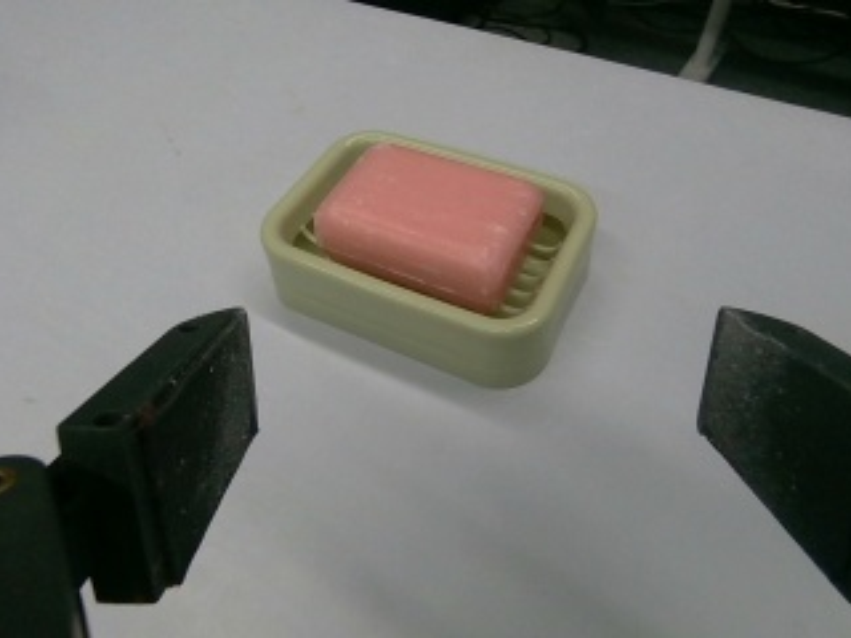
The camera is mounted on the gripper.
Input: In camera terms, the target is the pale green soap dish near column 487, row 349: what left/right, up/down and forward/back move should the pink soap bar near column 424, row 219 make to get there?
Options: 2.2 centimeters left, 4.7 centimeters up and 0.9 centimeters back | 2.2 centimeters right, 4.7 centimeters up and 0.9 centimeters back | 2.2 centimeters left, 4.7 centimeters down and 0.9 centimeters back | 2.2 centimeters right, 4.7 centimeters down and 0.9 centimeters back
Output: 2.2 centimeters right, 4.7 centimeters down and 0.9 centimeters back
Input: Is the width of the pink soap bar shorter than 4 centimeters?
Options: Yes | No
Output: No
